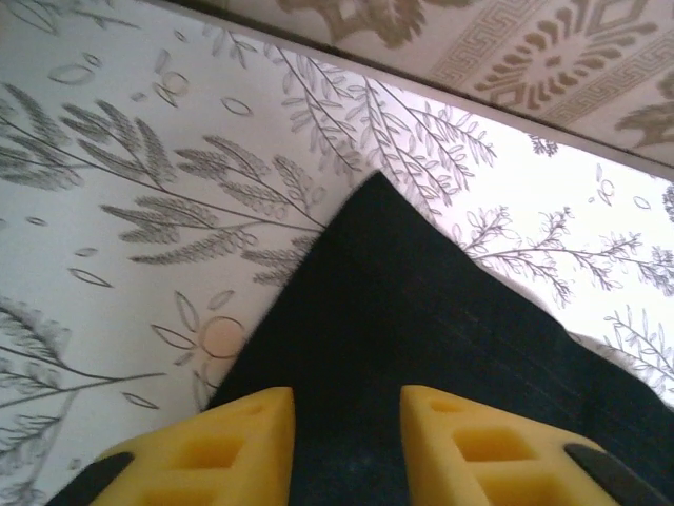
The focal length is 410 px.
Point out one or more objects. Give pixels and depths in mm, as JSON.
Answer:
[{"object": "black t-shirt", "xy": [421, 317], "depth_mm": 116}]

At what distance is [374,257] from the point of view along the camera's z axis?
0.11 metres

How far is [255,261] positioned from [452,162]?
0.225 feet

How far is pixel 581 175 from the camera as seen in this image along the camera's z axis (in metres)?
0.14

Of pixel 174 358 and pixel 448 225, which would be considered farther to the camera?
pixel 448 225

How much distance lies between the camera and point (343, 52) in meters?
0.14

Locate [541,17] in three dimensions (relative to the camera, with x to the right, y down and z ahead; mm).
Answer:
(59, -69, 118)

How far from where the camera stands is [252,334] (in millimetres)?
102

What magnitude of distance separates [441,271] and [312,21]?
8.7 cm

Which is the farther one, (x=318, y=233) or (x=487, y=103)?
(x=487, y=103)

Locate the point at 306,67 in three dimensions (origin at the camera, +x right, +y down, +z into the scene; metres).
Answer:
(-0.010, -0.054, 0.118)

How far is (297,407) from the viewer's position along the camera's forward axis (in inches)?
3.97

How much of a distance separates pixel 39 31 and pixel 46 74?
1.1 cm

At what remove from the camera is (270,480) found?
68mm

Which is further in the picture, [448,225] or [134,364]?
[448,225]

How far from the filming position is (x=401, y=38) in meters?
0.13

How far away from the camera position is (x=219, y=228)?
0.341 ft
